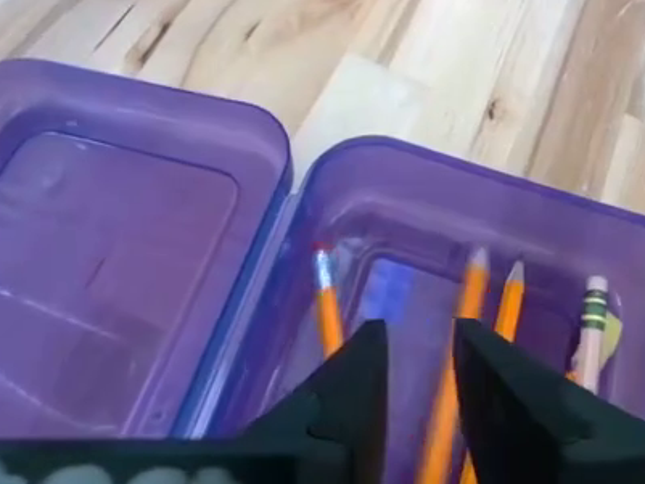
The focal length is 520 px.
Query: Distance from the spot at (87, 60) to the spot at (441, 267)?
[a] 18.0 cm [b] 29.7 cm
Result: a
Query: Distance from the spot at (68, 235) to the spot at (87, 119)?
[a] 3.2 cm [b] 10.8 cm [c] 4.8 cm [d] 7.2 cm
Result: c
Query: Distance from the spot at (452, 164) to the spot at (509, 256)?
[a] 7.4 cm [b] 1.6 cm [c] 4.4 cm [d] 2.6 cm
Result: c
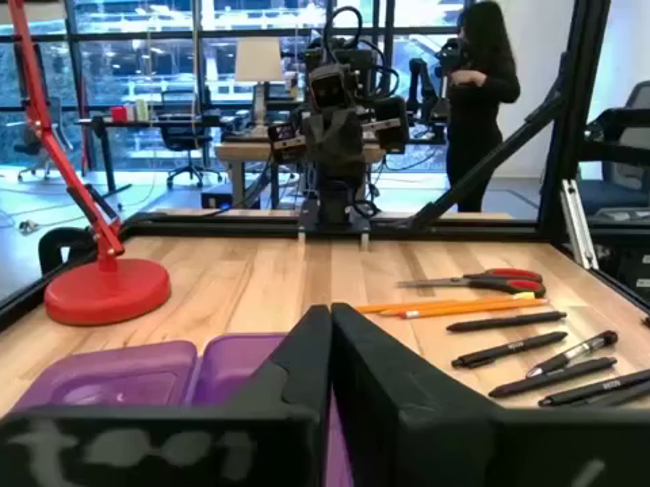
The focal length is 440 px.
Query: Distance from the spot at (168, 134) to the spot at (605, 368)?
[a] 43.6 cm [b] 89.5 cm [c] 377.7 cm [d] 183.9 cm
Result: c
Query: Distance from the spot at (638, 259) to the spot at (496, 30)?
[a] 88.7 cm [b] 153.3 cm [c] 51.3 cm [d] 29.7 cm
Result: b
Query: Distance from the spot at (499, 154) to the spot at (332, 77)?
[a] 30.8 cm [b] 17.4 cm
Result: a
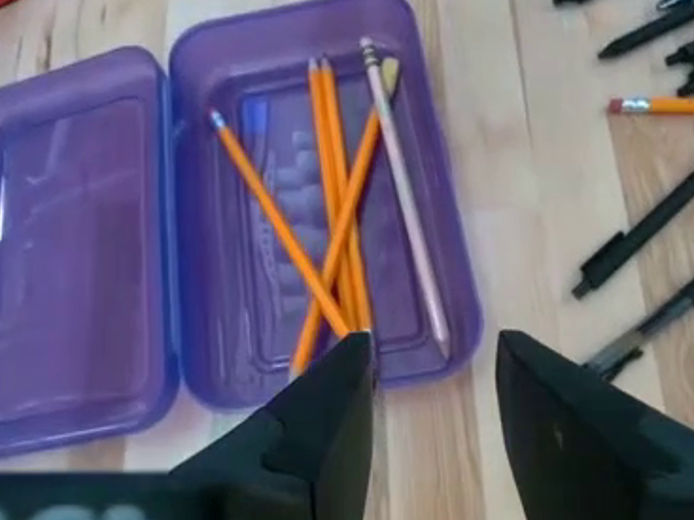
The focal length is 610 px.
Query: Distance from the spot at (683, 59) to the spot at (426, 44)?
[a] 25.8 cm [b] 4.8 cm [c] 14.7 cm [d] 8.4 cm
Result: c
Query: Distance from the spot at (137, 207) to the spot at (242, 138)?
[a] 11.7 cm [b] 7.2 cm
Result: b
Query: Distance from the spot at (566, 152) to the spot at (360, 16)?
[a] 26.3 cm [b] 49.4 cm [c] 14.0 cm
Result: c
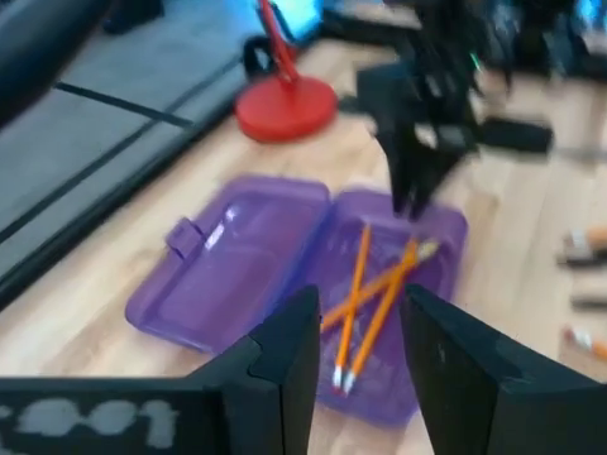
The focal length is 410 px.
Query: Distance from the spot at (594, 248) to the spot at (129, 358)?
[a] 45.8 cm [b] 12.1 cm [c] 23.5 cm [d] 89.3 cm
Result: a
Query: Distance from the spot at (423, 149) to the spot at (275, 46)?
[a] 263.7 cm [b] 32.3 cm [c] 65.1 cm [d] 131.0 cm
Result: b
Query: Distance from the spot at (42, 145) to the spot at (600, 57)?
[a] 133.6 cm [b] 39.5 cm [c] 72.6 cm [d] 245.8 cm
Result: d
